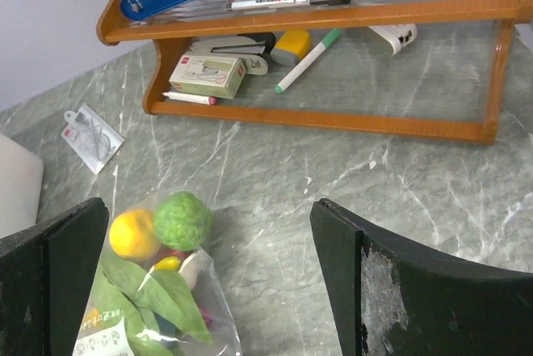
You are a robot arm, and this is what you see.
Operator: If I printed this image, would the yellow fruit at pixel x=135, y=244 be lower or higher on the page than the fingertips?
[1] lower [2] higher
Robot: 1
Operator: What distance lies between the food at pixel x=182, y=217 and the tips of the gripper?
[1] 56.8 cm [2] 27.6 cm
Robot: 2
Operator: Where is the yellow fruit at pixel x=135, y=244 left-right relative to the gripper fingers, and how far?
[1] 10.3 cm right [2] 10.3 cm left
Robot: 2
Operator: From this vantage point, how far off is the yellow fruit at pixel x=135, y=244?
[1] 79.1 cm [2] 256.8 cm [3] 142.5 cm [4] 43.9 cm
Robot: 4
